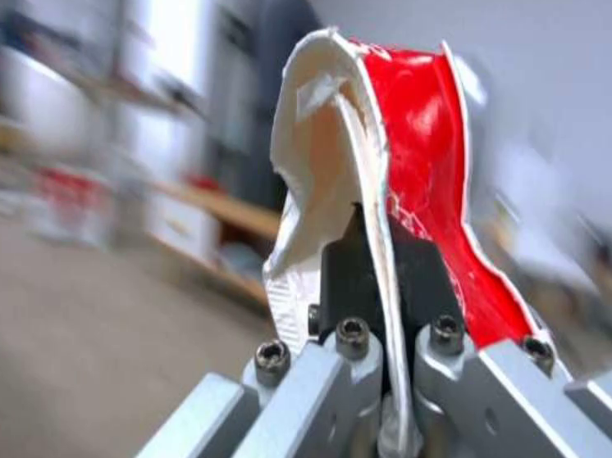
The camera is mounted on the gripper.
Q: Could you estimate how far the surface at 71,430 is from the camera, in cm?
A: 108.2
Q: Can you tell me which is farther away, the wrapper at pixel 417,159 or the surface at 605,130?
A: surface at 605,130
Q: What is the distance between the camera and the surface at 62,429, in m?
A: 1.081
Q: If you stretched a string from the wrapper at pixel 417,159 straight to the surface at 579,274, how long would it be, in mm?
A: 2673
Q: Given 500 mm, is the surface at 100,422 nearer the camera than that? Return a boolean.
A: false
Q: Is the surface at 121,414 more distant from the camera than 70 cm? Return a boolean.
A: true
